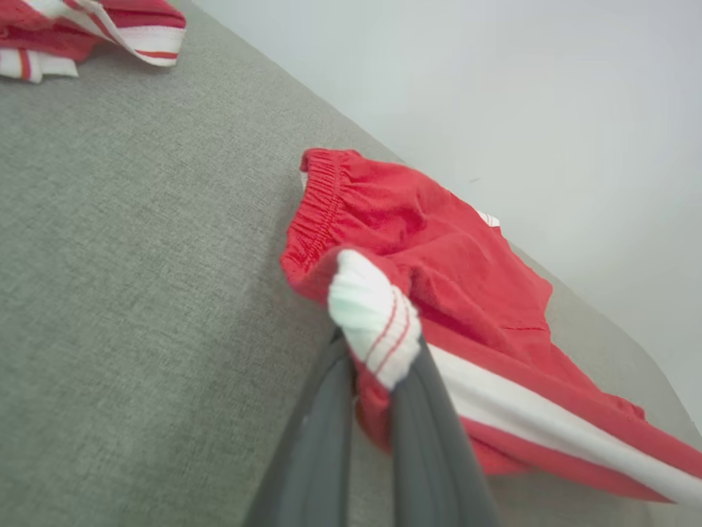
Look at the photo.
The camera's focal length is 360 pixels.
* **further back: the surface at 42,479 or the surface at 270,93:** the surface at 270,93
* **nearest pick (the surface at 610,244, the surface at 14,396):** the surface at 14,396
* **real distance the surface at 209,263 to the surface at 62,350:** 6 centimeters
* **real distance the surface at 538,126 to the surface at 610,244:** 28 centimeters
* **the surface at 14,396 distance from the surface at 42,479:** 3 centimeters
